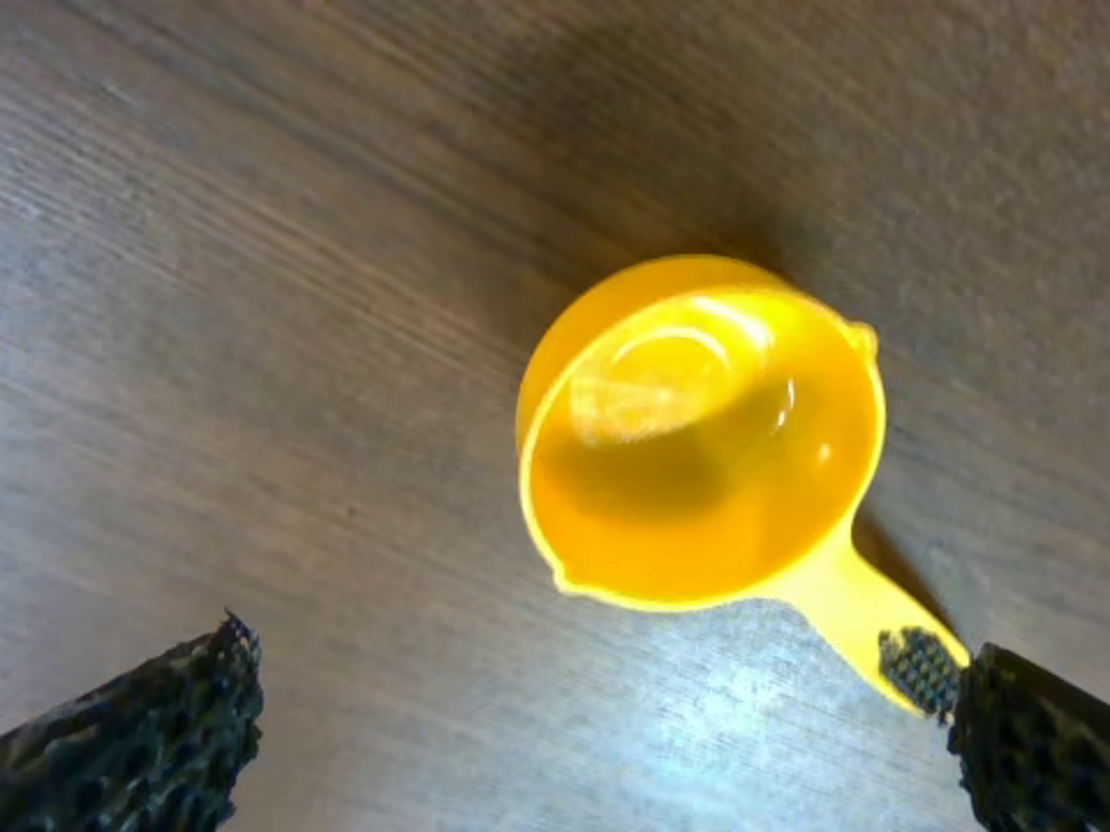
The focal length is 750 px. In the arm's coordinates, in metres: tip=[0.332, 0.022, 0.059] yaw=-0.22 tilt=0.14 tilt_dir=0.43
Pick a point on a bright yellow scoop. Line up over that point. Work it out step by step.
Bright yellow scoop: at (704, 407)
Going straight down, the gripper lands at: (584, 487)
Offset right in the image ≈ 0.025 m
Offset up in the image ≈ 0.012 m
Image right, in the arm's axes = (cos(yaw), sin(yaw)) = (cos(-0.22), sin(-0.22)) = (0.976, -0.218)
Image up, in the arm's axes = (-sin(yaw), cos(yaw)) = (0.218, 0.976)
Move = offset right × image right + offset up × image up = 0.025 × (0.976, -0.218) + 0.012 × (0.218, 0.976) = (0.027, 0.006) m
New position = tip + move = (0.332, 0.022) + (0.027, 0.006) = (0.359, 0.028) m
Distance to move = √(0.027² + 0.006²) = 0.028 m
Lined up to begin with (within 0.02 m)? 0.028 ≥ 0.02, so no
